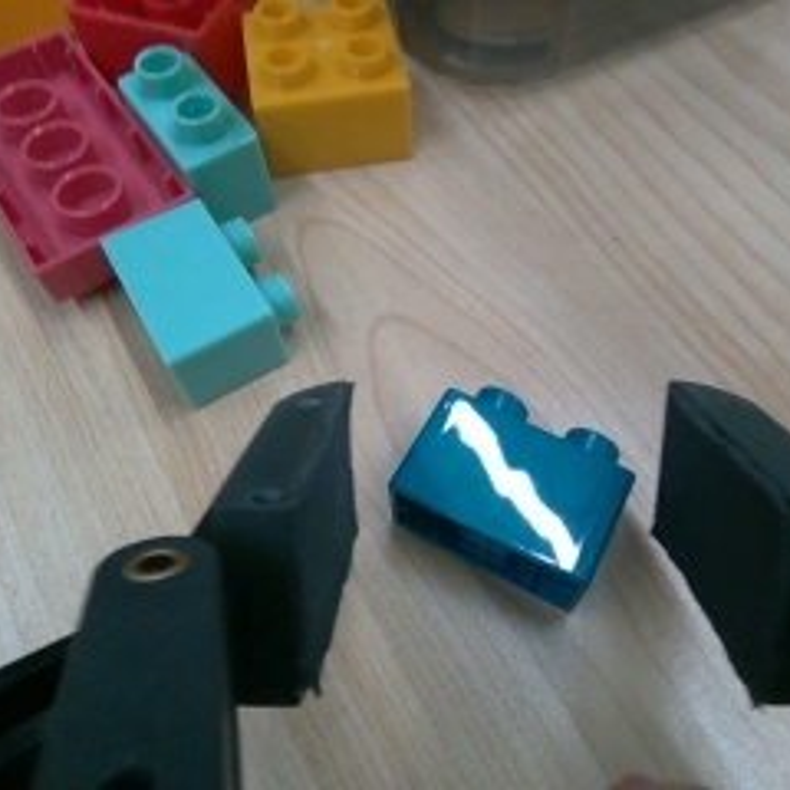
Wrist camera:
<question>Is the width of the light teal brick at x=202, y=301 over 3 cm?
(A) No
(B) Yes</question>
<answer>(A)</answer>
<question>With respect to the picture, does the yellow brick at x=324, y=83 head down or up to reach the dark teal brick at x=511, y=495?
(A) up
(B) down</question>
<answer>(B)</answer>
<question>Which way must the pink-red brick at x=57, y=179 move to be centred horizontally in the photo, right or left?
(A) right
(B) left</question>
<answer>(A)</answer>
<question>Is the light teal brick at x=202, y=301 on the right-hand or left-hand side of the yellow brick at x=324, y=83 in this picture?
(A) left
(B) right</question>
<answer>(A)</answer>
